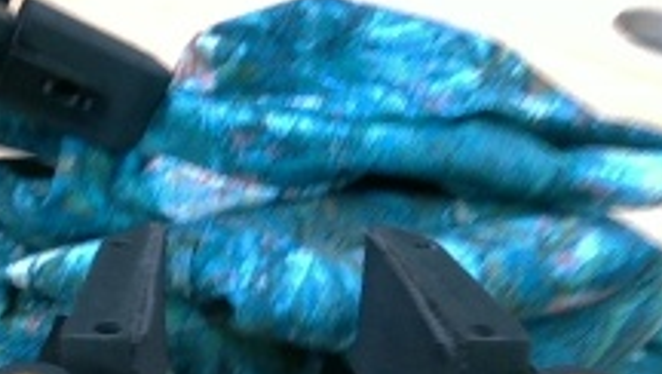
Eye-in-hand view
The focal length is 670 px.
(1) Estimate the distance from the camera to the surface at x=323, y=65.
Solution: 20.9 cm
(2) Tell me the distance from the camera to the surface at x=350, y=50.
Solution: 21.8 cm
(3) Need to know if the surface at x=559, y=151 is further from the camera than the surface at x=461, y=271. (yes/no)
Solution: yes
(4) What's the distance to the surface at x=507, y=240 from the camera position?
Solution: 14.7 cm
